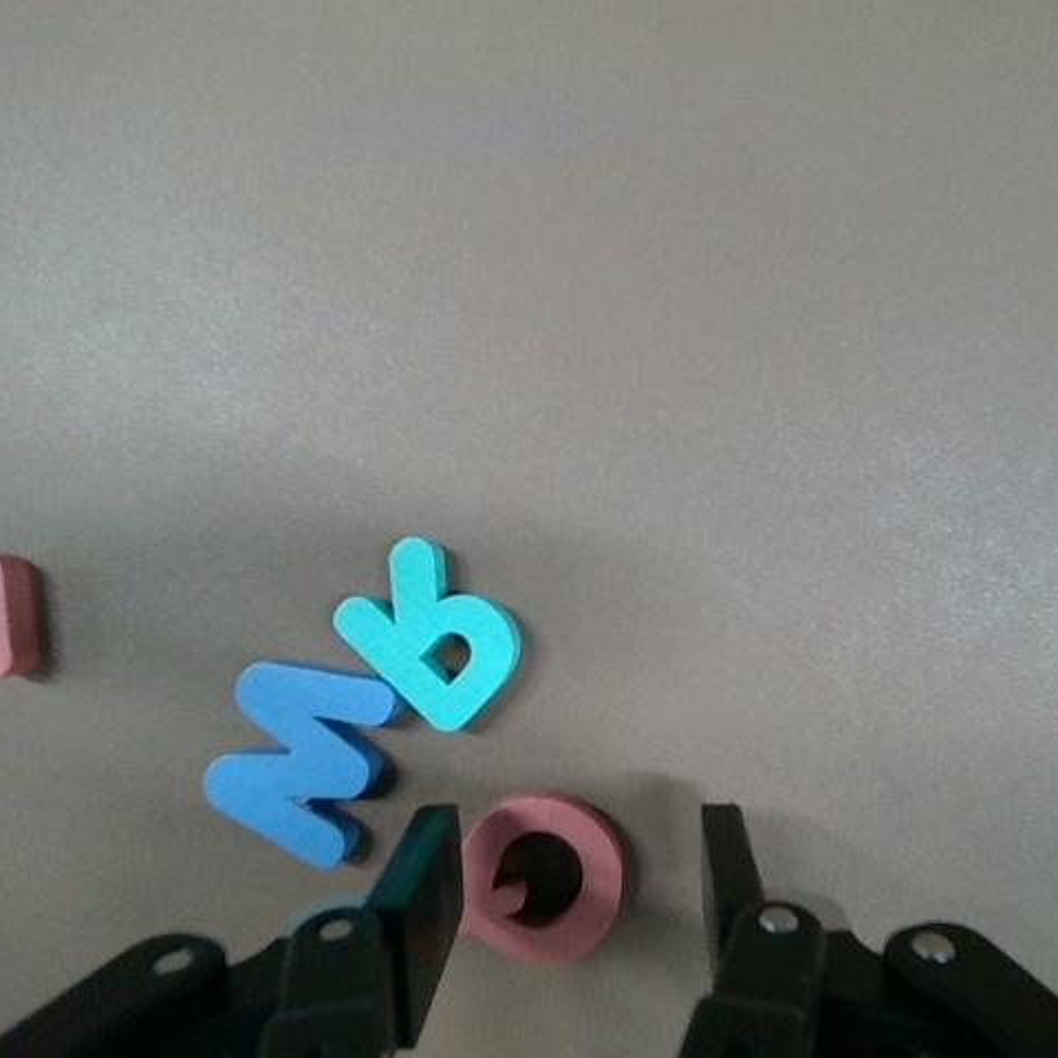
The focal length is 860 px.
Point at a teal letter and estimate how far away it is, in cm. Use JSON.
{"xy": [437, 640], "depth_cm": 17.0}
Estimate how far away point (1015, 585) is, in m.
0.173
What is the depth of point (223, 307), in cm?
18.1
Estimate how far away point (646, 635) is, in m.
0.175
